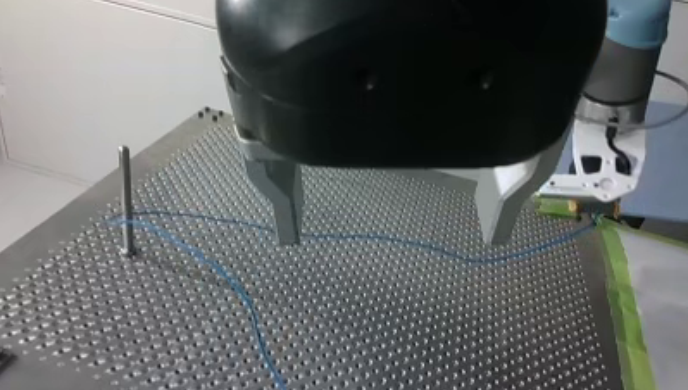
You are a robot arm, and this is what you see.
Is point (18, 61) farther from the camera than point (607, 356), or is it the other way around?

Point (18, 61).

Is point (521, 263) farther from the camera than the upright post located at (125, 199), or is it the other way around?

Point (521, 263).

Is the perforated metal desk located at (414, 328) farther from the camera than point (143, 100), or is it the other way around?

Point (143, 100).

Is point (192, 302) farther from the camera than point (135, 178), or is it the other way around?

Point (135, 178).

